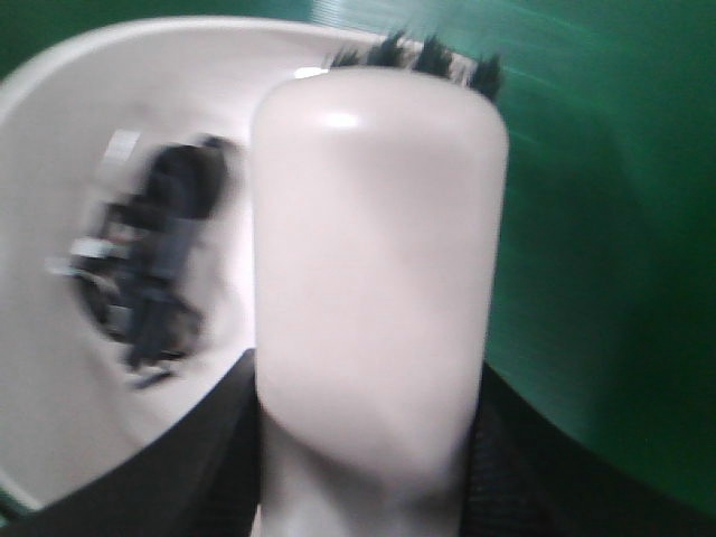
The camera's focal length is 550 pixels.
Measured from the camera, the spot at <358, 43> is twenty-one centimetres away.
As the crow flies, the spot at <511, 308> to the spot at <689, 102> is nine centimetres.
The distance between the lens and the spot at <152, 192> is twenty-three centimetres.
